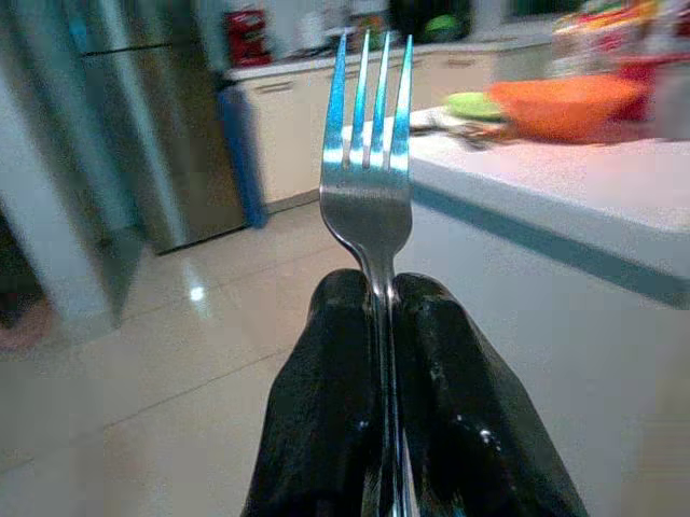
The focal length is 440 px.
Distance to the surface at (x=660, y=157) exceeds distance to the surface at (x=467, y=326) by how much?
It's 36.5cm farther away.

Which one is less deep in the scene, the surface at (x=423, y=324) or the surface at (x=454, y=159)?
Going with the surface at (x=423, y=324).

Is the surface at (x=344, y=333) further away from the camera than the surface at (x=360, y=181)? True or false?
False.

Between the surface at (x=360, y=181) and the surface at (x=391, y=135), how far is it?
Close to 1.9cm.

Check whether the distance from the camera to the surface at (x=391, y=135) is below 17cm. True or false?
True.

